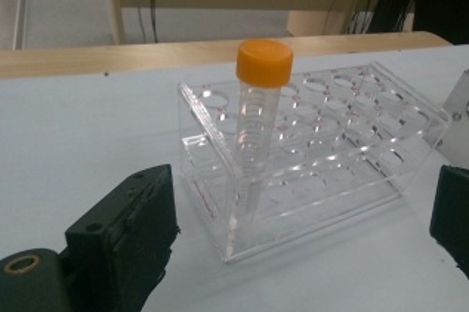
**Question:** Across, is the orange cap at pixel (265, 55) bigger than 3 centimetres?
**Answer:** nope

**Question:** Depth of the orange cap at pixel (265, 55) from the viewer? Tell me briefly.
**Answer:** The camera is 11.4 centimetres from the orange cap at pixel (265, 55).

